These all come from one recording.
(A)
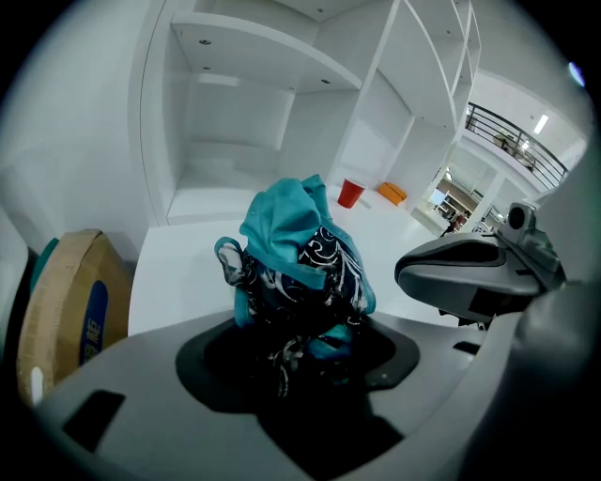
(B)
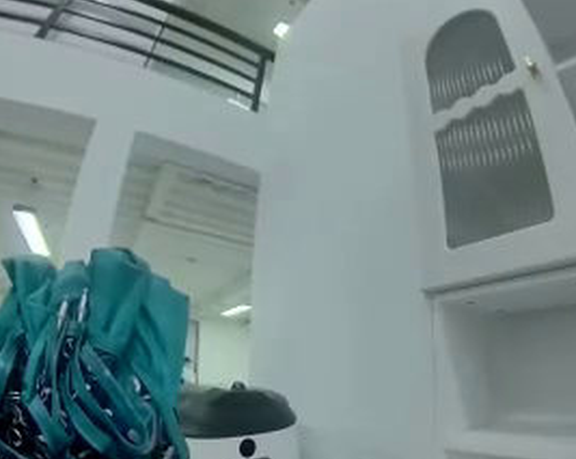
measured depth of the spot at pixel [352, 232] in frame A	12.3 in.
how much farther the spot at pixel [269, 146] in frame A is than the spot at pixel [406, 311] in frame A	7.2 in.
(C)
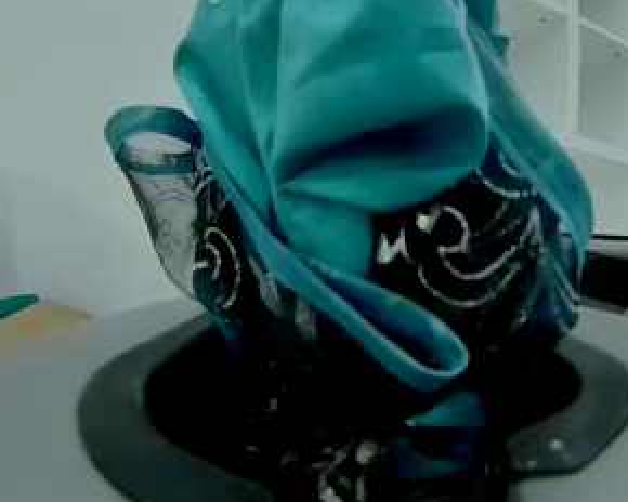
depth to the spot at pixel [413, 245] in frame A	14.9 in.
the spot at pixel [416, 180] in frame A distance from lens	24.3 in.
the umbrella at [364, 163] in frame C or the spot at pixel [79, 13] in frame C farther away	The spot at pixel [79, 13] in frame C.
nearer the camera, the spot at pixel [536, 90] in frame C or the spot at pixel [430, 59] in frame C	The spot at pixel [430, 59] in frame C.
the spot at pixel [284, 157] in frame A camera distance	14.5 in.
